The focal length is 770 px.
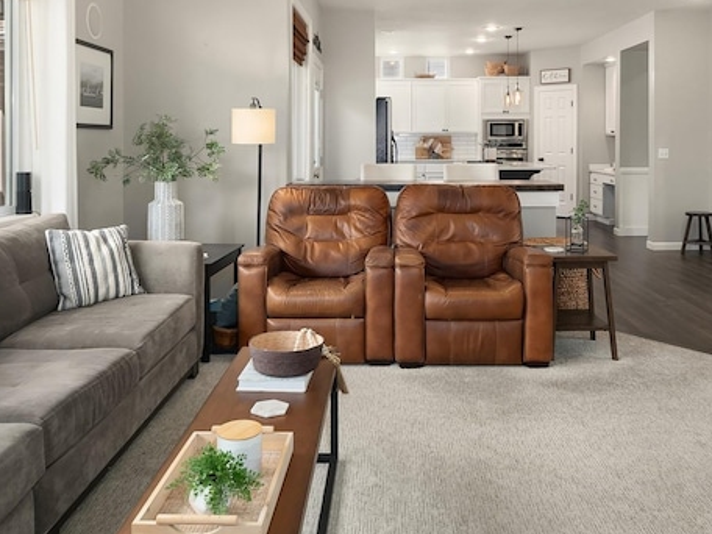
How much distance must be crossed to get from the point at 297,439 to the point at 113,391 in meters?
0.94

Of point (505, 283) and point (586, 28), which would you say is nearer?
point (505, 283)

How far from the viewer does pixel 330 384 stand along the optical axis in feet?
8.52

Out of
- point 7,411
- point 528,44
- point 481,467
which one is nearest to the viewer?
point 7,411

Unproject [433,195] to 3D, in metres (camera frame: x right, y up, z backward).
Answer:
(0.49, 0.45, -4.85)

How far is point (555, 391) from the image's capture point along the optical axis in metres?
3.91

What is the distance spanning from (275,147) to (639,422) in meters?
3.39

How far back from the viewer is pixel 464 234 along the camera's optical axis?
476cm

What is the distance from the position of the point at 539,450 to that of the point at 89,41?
387cm

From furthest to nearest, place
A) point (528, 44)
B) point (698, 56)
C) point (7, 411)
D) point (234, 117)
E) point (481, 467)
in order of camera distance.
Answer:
point (528, 44) > point (698, 56) > point (234, 117) > point (481, 467) > point (7, 411)

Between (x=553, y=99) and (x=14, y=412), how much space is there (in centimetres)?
1103

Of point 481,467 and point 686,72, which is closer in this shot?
point 481,467

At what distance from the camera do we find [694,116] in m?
8.68

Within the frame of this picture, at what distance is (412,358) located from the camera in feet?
14.2

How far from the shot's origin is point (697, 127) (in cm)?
869

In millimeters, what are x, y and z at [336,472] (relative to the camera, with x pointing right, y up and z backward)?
(-71, -760, -2888)

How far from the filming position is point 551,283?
13.9 ft

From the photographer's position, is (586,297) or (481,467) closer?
(481,467)

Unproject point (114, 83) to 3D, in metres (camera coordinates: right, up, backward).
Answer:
(-1.71, 1.30, -5.53)

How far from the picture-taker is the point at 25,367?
2.71m

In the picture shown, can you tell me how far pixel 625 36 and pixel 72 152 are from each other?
7593 mm

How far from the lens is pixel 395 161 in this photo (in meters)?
12.3

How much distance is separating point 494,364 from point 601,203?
782 cm
